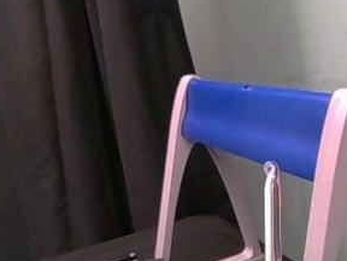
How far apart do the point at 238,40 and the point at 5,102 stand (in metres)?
0.578

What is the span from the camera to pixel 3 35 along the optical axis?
117.9cm

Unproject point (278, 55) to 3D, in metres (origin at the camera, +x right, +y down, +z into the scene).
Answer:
(0.233, -0.166, 1.049)

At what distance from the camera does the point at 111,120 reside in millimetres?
1089

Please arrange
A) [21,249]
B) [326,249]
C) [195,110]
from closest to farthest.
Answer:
[326,249]
[195,110]
[21,249]

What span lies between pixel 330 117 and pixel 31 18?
3.089 feet

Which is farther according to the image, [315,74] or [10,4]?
[10,4]

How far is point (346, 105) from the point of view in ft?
1.055

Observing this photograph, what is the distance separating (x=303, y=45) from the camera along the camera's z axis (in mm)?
959

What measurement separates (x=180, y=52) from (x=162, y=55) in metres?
0.053

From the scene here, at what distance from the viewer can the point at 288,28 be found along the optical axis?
3.258 feet

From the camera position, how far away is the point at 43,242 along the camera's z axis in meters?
1.189

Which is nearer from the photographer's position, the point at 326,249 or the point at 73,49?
the point at 326,249

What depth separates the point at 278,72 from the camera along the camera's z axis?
1.062 meters

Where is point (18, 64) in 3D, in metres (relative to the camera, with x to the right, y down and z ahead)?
(-0.352, -0.150, 1.166)

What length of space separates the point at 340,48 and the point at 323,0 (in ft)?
0.324

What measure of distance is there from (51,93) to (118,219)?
32.7cm

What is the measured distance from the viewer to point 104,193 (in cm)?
110.8

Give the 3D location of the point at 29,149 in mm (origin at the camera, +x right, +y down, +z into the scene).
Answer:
(-334, 46, 1176)

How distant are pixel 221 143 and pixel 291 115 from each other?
0.121m

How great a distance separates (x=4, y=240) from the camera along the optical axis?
1265mm

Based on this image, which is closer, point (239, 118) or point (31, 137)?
point (239, 118)

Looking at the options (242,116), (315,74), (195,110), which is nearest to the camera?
(242,116)
